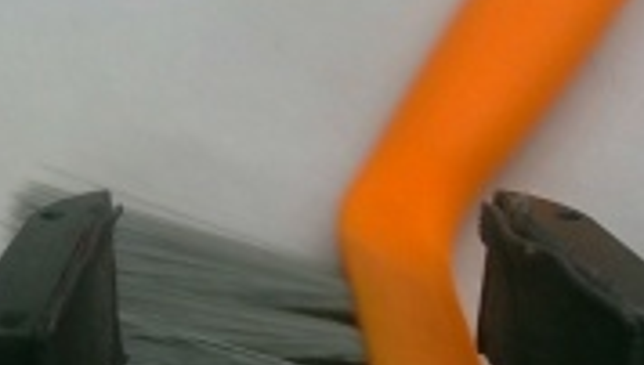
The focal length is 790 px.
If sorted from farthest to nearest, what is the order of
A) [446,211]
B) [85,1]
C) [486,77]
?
[85,1] → [486,77] → [446,211]

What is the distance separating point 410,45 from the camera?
0.165 m

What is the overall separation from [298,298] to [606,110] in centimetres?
7.0

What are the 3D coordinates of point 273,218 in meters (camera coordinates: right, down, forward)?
(-0.010, 0.007, 0.150)

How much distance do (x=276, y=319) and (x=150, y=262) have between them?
0.028 meters

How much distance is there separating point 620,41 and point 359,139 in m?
0.054

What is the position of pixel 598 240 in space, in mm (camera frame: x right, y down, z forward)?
(30, 6, 89)

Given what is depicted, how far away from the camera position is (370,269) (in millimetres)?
128

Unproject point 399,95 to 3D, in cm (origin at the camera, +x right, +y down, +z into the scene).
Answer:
(1.5, -1.7, 16.0)

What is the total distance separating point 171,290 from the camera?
0.135 m

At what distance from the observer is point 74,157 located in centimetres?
15.8

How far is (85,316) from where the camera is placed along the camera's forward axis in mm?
79

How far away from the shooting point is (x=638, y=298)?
0.076 meters

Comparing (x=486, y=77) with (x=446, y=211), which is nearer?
(x=446, y=211)

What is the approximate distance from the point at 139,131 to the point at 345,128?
0.138 ft

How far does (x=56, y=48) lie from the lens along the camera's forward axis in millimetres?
170

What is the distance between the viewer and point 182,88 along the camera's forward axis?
0.537 ft

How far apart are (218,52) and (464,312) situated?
7.6 centimetres

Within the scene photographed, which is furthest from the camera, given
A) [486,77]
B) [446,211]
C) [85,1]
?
[85,1]

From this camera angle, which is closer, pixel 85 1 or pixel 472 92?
pixel 472 92

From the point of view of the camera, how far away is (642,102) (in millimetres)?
156

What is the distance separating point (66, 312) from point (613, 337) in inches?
1.99

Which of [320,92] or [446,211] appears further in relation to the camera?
[320,92]
